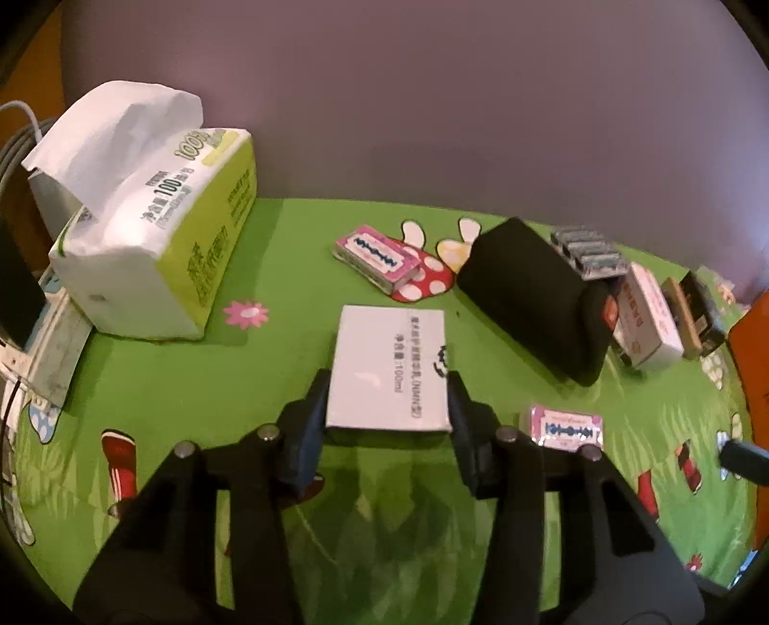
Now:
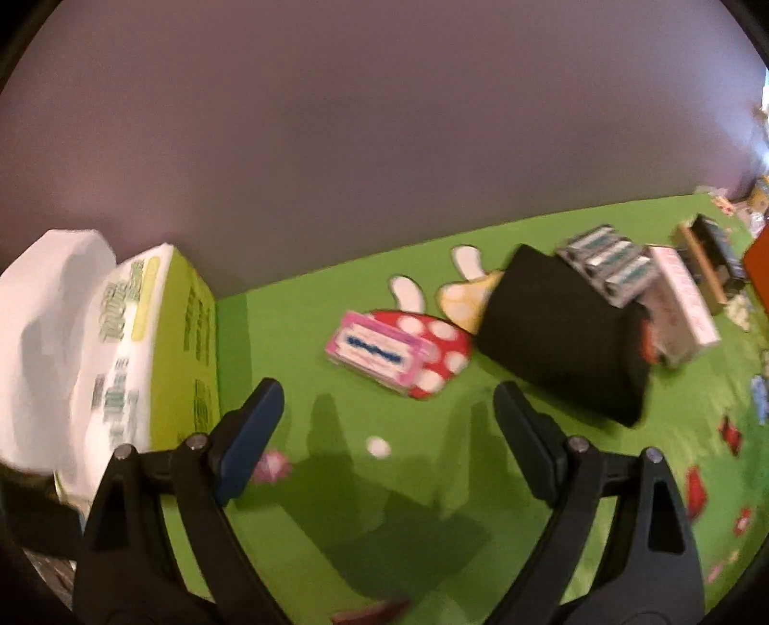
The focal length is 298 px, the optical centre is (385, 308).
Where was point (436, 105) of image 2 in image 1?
[485, 109]
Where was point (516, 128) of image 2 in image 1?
[545, 149]
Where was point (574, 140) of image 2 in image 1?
[594, 177]
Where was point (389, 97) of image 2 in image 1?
[451, 91]
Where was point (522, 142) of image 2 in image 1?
[548, 163]
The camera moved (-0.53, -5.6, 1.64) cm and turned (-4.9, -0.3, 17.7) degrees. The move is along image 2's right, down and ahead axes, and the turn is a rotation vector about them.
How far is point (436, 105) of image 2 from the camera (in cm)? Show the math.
In image 1: (485, 109)
Lens distortion: too large to triangulate
Depth by eye ≈ 14.1 cm
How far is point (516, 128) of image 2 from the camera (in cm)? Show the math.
In image 1: (545, 149)
Lens distortion: too large to triangulate
Depth by eye ≈ 16.0 cm
